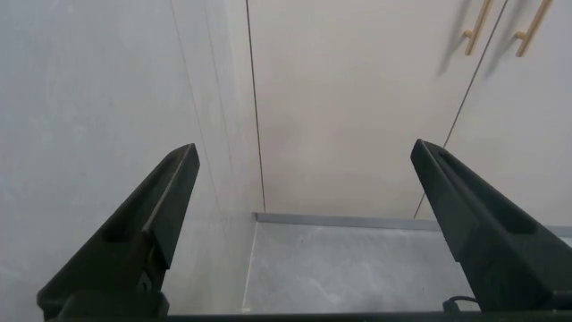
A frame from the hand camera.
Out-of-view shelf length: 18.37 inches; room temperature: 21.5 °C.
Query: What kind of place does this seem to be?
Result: It looks like an indoor spot with a grey floor in front of pale cabinet doors.
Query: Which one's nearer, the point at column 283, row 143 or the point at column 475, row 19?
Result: the point at column 475, row 19
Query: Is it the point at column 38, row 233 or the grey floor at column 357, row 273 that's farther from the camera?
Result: the grey floor at column 357, row 273
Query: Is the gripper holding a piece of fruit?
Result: No, there is nothing between the jaws.
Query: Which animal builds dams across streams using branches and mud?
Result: The beaver
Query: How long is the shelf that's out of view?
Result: The shelf is 18.37 inches long.
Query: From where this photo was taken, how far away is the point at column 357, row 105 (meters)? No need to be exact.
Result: 0.62 metres
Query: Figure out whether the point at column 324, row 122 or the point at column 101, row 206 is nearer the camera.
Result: the point at column 101, row 206
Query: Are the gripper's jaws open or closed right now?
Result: The gripper is open, with a wide gap between its two black jaws.
